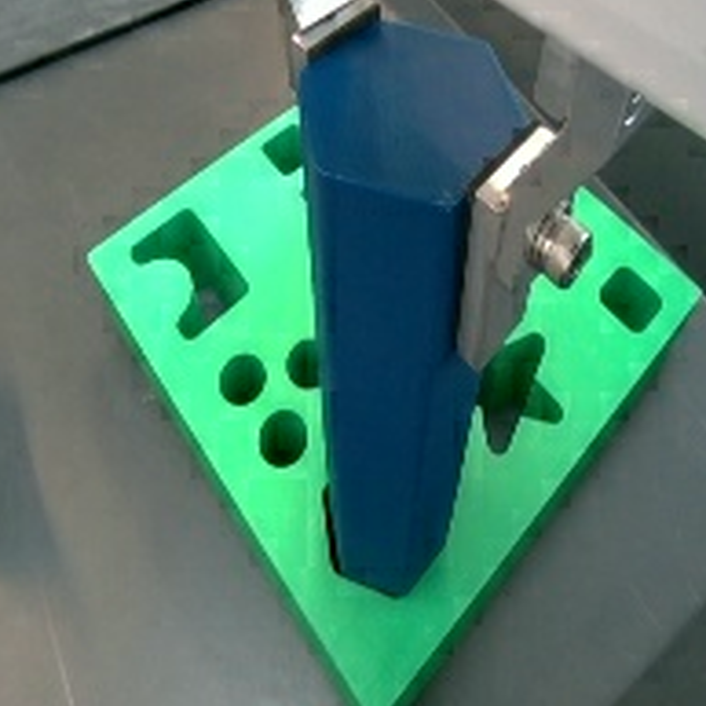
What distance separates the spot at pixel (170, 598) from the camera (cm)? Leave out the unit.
27.7

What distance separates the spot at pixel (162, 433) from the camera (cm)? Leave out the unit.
31.7

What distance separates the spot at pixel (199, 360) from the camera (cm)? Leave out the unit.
27.5

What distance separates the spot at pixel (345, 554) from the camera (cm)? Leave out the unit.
20.9

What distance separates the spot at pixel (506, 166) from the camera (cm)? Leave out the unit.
10.8

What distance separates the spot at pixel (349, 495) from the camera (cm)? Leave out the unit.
18.3

